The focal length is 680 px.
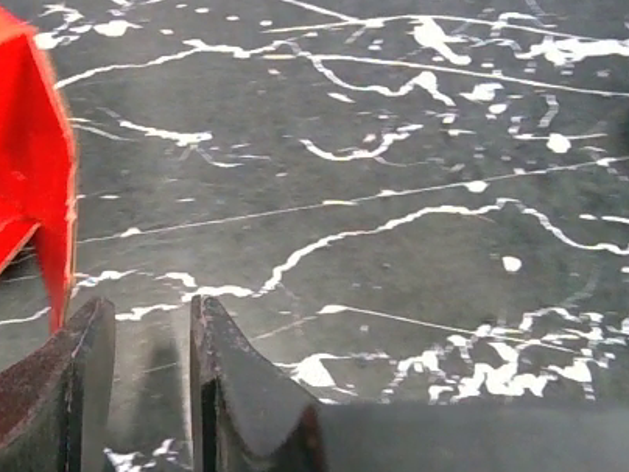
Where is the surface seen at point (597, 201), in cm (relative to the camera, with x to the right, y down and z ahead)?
(9.1, -1.1, 24.2)

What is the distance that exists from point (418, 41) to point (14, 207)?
147 mm

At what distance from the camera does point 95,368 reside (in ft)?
0.418

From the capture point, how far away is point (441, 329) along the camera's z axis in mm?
211

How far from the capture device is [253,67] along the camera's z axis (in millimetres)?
220

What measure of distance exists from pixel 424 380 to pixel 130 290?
89 mm

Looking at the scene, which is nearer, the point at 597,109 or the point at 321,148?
the point at 321,148

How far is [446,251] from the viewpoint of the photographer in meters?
0.220

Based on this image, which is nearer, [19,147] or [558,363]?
[19,147]

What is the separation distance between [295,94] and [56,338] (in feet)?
0.443

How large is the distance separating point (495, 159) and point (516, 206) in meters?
0.017

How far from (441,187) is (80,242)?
11.5 centimetres

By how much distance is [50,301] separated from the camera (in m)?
0.178

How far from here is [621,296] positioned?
0.234 meters

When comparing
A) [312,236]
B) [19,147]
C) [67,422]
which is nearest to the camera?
[67,422]

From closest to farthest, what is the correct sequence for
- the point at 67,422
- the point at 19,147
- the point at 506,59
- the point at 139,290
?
the point at 67,422, the point at 19,147, the point at 139,290, the point at 506,59

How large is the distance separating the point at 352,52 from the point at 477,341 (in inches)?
4.00

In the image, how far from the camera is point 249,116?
21.4 centimetres

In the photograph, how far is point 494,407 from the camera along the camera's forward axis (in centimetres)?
3.7

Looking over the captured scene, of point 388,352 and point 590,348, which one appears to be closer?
point 388,352

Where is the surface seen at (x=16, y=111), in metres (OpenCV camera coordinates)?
(-0.064, -0.027, 0.137)

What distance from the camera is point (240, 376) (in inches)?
3.72

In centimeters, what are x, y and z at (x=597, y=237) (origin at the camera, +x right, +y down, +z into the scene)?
(8.9, 0.0, 23.8)
